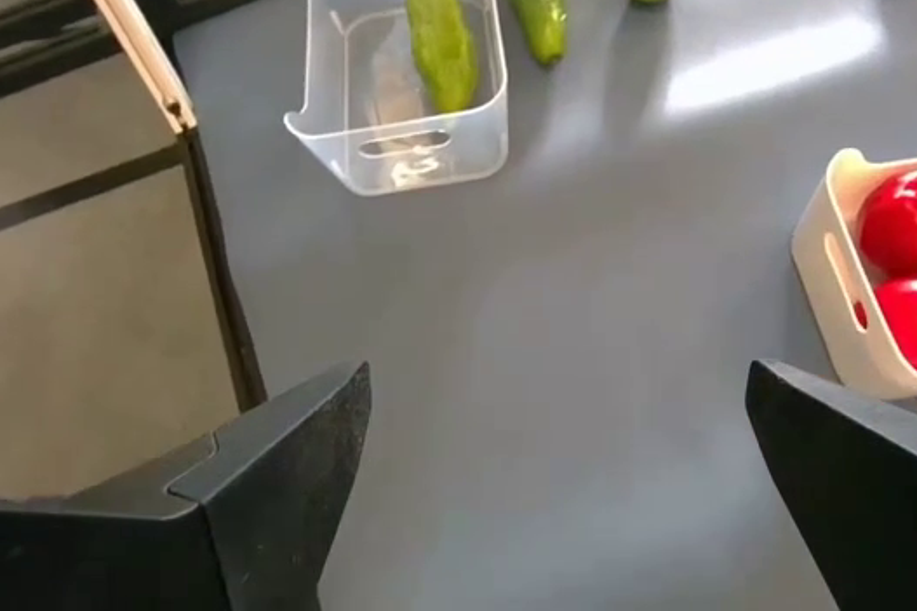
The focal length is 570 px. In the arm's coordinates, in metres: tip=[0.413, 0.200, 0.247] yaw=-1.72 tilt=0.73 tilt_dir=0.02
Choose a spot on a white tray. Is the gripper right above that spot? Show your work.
White tray: pixel (870, 315)
Spot straight below the gripper: (599, 472)
Gap right in the image: about 0.141 m
Gap up in the image: about 0.072 m
Image right, in the arm's axes = (cos(yaw), sin(yaw)) = (cos(-1.72), sin(-1.72)) = (-0.149, -0.989)
Image up, in the arm's axes = (-sin(yaw), cos(yaw)) = (0.989, -0.149)
Move = gap right * image right + gap up * image up = 0.141 * (-0.149, -0.989) + 0.072 * (0.989, -0.149) = (0.050, -0.150) m
New position = tip + move = (0.413, 0.200) + (0.050, -0.150) = (0.463, 0.050) m
Distance to move = sqrt(0.050^2 + (-0.150)^2) = 0.158 m
Lined up (within 0.02 m)? 0.158 >= 0.02, so no
